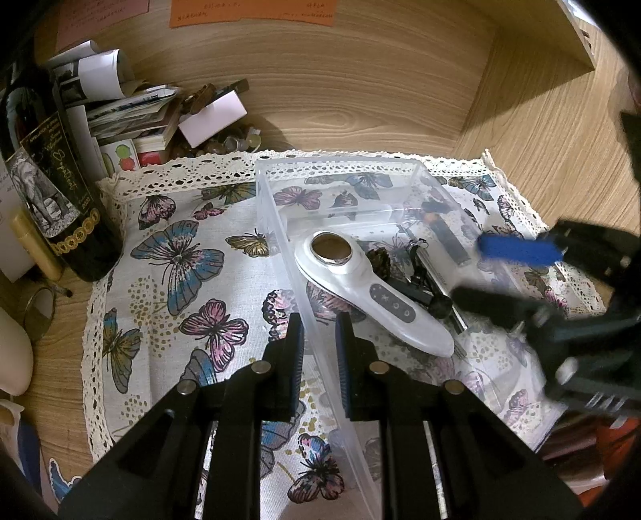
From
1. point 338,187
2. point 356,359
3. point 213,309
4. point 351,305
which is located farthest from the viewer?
point 338,187

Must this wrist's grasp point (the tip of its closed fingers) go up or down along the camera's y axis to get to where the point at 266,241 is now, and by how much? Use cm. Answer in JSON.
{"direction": "up", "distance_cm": 5.1}

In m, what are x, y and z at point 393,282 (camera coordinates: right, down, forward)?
(0.058, 0.018, 0.194)

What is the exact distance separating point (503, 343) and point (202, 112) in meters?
0.385

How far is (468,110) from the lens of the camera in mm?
365

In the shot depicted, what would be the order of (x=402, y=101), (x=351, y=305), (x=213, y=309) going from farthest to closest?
(x=402, y=101) > (x=351, y=305) > (x=213, y=309)

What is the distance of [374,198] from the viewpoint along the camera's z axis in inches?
9.48

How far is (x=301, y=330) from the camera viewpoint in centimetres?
10.6

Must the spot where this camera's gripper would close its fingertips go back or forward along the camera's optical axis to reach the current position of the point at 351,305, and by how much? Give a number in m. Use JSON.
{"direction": "forward", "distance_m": 0.062}

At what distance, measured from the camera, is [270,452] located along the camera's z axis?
0.117m

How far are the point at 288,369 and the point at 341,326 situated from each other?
0.035m

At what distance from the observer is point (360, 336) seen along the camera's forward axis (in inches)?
7.00

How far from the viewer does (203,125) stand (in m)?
0.211

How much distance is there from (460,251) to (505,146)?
1.013 feet

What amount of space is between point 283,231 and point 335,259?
52 millimetres

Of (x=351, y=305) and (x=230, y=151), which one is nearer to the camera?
(x=351, y=305)

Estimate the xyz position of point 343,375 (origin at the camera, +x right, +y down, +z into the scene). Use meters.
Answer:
(0.008, 0.041, 0.080)

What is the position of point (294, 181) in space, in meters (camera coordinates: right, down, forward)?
(-0.022, -0.064, 0.194)

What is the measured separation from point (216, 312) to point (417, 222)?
21.7 centimetres

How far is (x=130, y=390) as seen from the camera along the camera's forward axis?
11.7 cm

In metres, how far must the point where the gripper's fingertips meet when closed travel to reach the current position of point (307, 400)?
0.061

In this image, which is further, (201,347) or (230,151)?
(230,151)

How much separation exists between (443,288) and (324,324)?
0.112 meters

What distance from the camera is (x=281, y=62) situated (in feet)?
0.788

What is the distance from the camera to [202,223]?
0.219m

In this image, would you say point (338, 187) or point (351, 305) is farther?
point (338, 187)

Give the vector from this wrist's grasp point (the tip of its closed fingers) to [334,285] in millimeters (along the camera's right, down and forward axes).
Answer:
(9, -17, 42)
